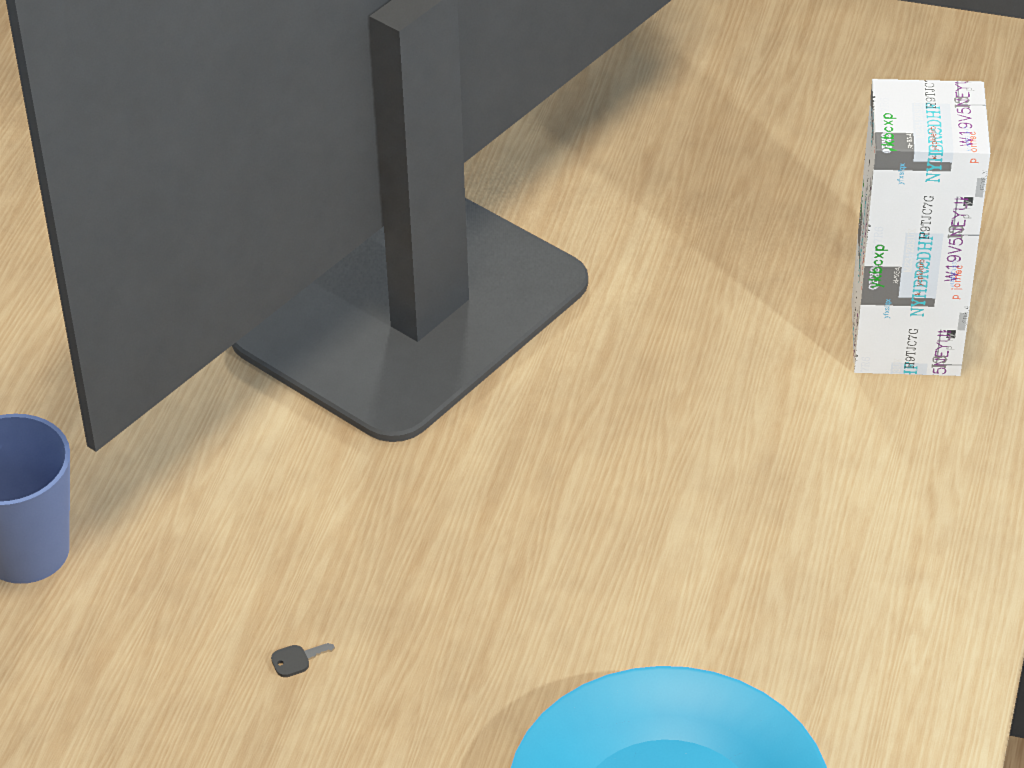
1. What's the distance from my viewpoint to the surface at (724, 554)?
Somewhere near 1.80 metres.
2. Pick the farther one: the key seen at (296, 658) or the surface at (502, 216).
The surface at (502, 216) is farther.
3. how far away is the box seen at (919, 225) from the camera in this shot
It's 1.82 metres away.
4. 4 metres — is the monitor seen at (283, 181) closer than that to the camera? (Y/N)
Y
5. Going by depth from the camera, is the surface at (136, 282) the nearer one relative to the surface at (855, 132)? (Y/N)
Y
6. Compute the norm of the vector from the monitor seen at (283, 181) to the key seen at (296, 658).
That's roughly 0.30 metres.
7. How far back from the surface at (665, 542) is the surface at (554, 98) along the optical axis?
That's about 0.32 metres.
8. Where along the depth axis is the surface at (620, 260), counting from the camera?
Around 2.00 metres.
